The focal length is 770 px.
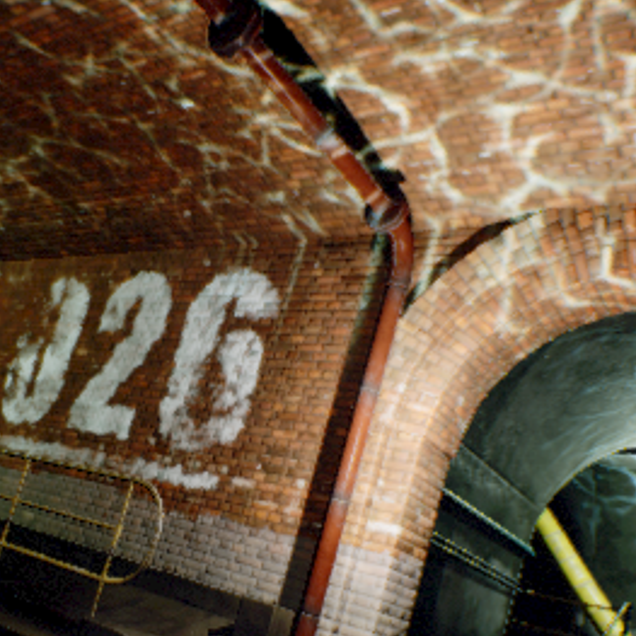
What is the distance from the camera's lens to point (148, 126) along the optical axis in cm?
775

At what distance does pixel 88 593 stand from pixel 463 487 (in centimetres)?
456

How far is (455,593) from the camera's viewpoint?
9.53 m

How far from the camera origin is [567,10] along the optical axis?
18.3 ft

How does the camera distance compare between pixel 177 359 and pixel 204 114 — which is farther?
pixel 177 359

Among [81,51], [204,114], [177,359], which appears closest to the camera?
[81,51]

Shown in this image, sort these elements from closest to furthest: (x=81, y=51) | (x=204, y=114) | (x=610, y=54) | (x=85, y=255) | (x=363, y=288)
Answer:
(x=610, y=54), (x=81, y=51), (x=204, y=114), (x=363, y=288), (x=85, y=255)

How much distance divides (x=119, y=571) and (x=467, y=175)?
199 inches

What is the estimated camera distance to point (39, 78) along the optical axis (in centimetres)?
733

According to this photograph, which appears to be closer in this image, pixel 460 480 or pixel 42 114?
pixel 42 114

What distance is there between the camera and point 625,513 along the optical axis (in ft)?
48.9

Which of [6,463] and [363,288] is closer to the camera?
[363,288]

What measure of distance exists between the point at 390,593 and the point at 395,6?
4.49 meters

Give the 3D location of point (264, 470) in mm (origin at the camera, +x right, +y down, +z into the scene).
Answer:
(-550, 1514, 7507)

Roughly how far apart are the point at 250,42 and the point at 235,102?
183 cm

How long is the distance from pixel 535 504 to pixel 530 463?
3.25ft

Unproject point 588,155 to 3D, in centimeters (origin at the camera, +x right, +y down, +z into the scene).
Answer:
(193, -114, 658)

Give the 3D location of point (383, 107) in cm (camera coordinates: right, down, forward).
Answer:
(44, -163, 675)

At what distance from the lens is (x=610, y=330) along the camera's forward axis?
9.04 m

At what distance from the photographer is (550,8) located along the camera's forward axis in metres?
5.58

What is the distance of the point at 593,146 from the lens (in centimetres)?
650

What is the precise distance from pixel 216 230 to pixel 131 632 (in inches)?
202

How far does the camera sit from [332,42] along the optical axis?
6.20m
